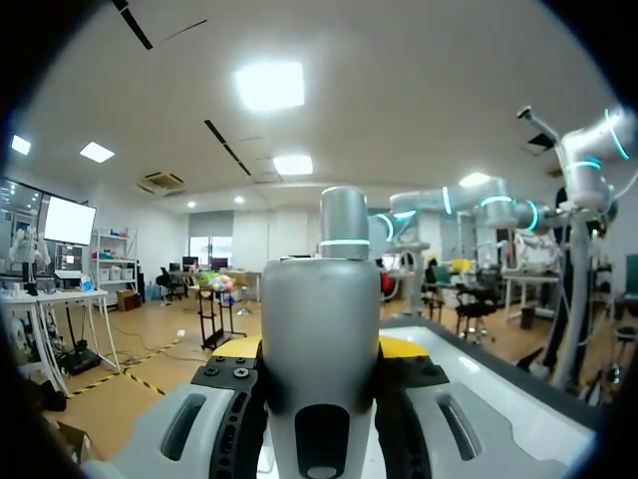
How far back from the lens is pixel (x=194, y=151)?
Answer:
About 245 centimeters.
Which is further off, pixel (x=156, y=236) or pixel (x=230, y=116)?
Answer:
Pixel (x=156, y=236).
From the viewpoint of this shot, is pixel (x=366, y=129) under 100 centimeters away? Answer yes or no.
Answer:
No.
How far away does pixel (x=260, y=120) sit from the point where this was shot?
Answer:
About 206 centimeters.
